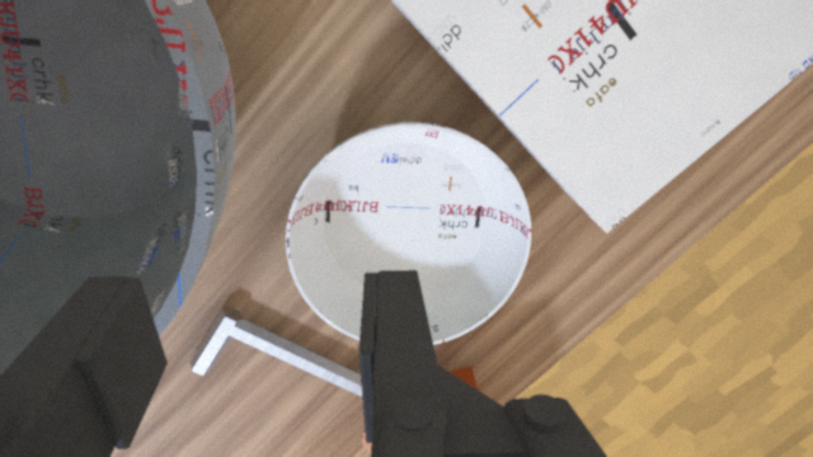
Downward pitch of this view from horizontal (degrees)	66 degrees
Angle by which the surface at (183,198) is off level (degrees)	72 degrees
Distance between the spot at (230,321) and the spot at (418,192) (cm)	8.9 cm
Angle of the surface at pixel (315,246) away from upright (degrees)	41 degrees
